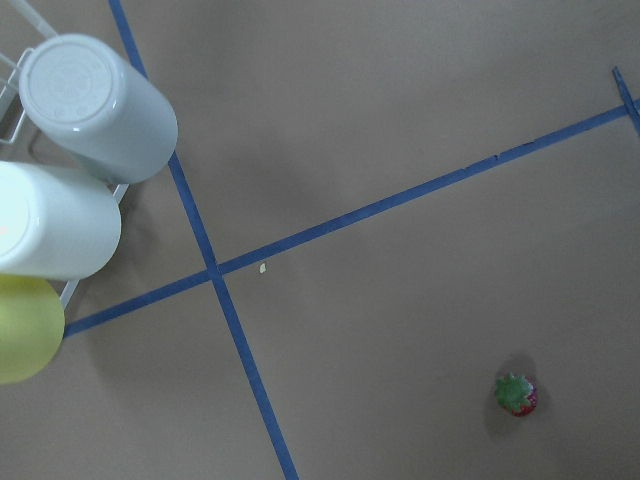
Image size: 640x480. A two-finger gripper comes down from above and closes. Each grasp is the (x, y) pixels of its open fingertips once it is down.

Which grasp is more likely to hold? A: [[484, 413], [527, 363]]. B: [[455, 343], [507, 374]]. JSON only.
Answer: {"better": "A", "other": "finger_hits_object"}

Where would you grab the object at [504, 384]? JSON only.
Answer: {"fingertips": [[497, 422], [521, 363]]}

